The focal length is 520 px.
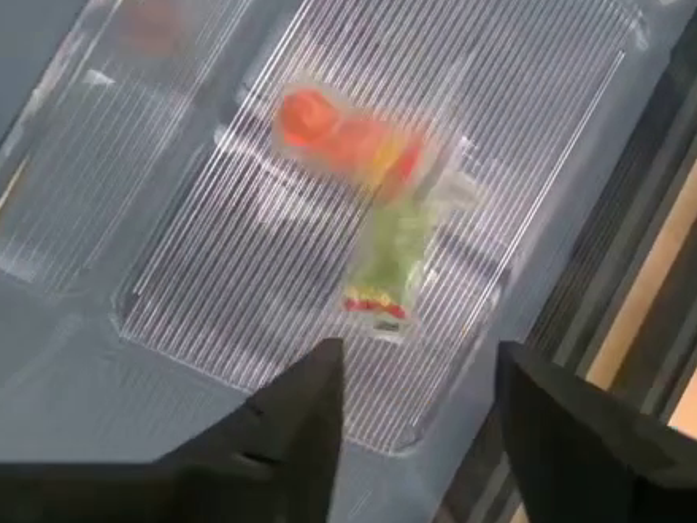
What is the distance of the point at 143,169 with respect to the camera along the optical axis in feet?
0.54

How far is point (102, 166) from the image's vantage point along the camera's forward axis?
16.3cm

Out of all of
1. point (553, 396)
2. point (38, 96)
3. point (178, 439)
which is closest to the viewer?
point (553, 396)

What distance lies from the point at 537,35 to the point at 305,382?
171 millimetres

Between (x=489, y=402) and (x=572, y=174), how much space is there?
100mm

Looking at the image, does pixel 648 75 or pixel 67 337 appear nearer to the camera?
pixel 67 337

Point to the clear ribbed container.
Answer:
(340,170)

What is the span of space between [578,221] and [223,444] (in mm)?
189

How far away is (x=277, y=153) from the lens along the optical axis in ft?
0.57

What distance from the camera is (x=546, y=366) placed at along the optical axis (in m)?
0.09

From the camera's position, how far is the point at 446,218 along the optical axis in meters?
0.19

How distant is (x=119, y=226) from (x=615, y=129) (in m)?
0.19

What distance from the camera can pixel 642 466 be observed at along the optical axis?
0.06 meters

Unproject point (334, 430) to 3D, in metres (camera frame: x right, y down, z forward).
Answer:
(-0.002, 0.029, 0.089)

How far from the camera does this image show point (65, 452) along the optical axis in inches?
6.71

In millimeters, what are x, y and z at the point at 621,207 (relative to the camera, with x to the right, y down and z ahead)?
(112, -22, 204)

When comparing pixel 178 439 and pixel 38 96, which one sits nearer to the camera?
pixel 38 96

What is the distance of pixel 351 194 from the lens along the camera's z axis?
7.19 inches
